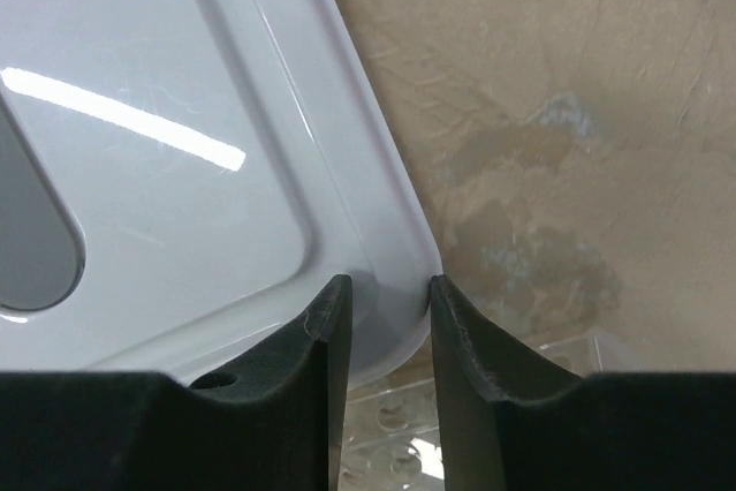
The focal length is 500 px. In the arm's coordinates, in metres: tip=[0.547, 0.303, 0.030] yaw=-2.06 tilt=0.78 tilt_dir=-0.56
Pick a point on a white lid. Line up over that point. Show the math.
White lid: pixel (168, 57)
Spot straight below the gripper: (389, 278)
Gap right in the image ≈ -0.065 m
Gap up in the image ≈ 0.066 m
Image right, in the arm's axes = (cos(yaw), sin(yaw)) = (cos(-2.06), sin(-2.06)) = (-0.470, -0.883)
Image up, in the arm's axes = (-sin(yaw), cos(yaw)) = (0.883, -0.470)
Move = gap right × image right + gap up × image up = -0.065 × (-0.470, -0.883) + 0.066 × (0.883, -0.470) = (0.089, 0.026) m
Goal = tip + move = (0.547, 0.303) + (0.089, 0.026) = (0.636, 0.329) m
Distance to move = √(0.089² + 0.026²) = 0.093 m
Lined up before the move (within 0.02 m)? 0.093 ≥ 0.02, so no
